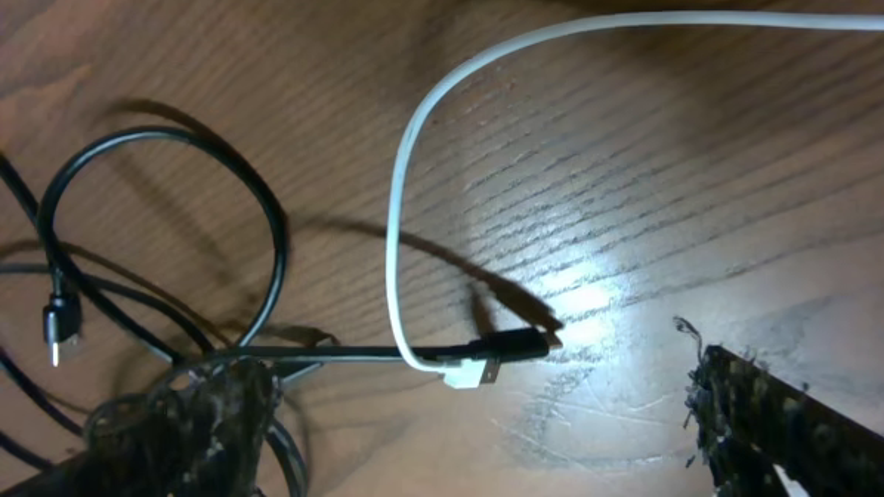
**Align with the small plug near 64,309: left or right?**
left

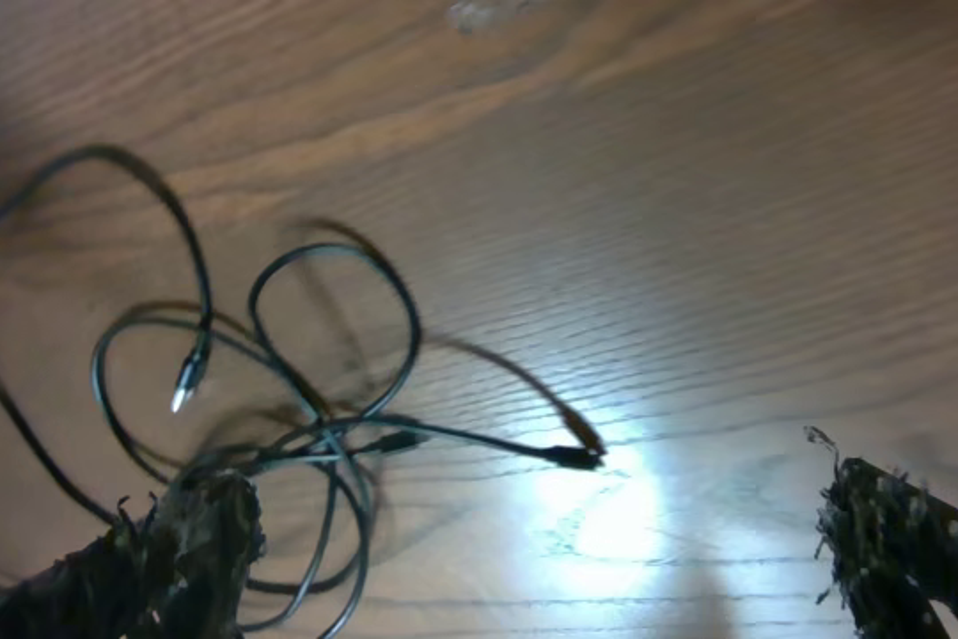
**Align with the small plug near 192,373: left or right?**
left

